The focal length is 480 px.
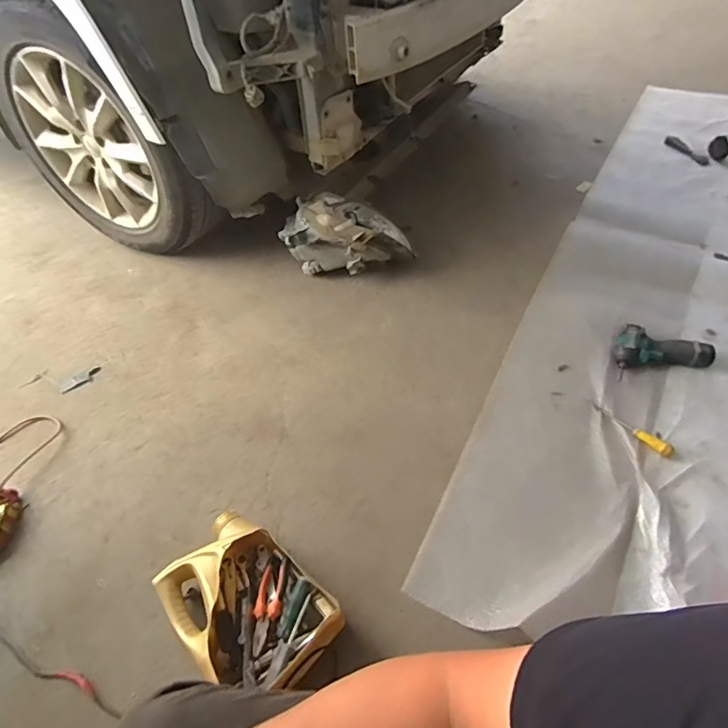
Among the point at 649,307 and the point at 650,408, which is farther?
the point at 649,307

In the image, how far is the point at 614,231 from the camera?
1412 millimetres

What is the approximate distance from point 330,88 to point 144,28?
42.0 cm

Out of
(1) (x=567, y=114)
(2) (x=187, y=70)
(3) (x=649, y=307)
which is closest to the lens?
(2) (x=187, y=70)

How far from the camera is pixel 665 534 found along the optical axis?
0.88 m

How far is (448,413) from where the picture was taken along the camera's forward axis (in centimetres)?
107.2

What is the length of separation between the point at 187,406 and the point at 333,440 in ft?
1.24

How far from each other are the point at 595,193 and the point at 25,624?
1835 millimetres

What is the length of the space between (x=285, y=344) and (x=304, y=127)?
1.842 ft

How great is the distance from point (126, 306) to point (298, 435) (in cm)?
72.2

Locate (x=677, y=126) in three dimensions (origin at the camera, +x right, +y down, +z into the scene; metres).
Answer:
(1.192, -0.903, 1.823)

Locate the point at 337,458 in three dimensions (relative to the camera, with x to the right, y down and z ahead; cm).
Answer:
(-5.6, 19.8, 101.2)

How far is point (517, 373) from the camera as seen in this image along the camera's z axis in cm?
113.2

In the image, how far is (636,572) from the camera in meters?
0.84

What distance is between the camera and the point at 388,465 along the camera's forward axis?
0.99 meters

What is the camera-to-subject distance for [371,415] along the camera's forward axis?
107.5cm

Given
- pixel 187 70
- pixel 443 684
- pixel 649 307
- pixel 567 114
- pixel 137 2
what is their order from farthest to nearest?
pixel 567 114 → pixel 649 307 → pixel 187 70 → pixel 137 2 → pixel 443 684

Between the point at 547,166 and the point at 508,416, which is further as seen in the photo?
the point at 547,166

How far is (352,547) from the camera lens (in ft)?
2.93

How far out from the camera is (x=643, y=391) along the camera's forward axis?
1079 millimetres

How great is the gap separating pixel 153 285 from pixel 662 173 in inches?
67.64

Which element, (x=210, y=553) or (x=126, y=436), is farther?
(x=126, y=436)

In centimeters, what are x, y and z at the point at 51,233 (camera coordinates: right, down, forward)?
(-108.1, -45.1, 166.2)
